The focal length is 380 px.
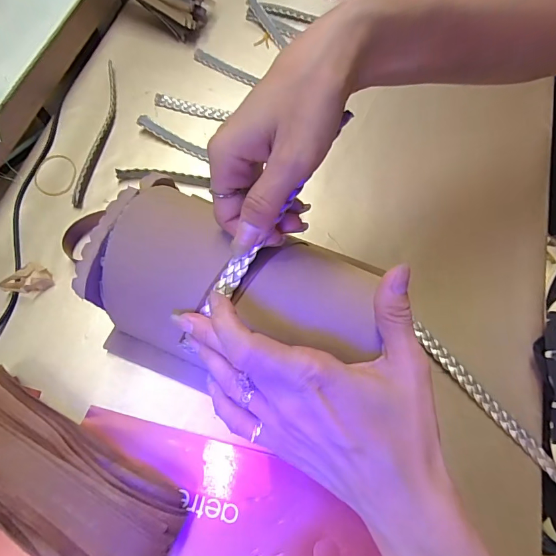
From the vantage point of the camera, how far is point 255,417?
21.8cm

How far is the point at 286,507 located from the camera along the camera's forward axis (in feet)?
0.94

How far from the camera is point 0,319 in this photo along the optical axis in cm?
32.1

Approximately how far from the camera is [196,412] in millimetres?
309

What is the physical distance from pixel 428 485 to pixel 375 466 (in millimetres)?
25

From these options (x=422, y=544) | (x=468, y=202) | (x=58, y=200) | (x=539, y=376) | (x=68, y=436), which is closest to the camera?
(x=422, y=544)

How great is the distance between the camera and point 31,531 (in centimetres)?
23.2

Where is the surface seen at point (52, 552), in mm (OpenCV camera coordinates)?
(-142, 172, 230)

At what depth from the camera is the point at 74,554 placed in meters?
0.23

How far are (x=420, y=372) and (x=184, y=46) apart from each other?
454mm

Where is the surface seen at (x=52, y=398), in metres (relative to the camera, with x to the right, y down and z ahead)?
(-0.186, 0.100, 0.304)

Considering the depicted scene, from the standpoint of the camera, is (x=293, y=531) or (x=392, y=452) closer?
(x=392, y=452)

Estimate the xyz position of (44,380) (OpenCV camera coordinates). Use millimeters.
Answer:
(-197, 86, 308)

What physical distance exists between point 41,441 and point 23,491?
1.23 inches

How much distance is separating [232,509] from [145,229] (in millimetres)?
216

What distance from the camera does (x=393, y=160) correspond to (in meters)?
0.42

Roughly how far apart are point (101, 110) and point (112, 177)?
0.09 meters

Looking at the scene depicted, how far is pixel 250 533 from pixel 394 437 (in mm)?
162

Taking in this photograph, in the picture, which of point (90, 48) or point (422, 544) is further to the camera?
point (90, 48)

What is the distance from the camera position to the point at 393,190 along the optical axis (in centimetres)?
41.1

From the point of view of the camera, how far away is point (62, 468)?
9.96 inches

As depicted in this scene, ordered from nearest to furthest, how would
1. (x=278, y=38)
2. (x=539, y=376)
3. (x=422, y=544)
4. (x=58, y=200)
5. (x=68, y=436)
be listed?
(x=422, y=544)
(x=68, y=436)
(x=539, y=376)
(x=58, y=200)
(x=278, y=38)

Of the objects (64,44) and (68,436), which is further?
(64,44)
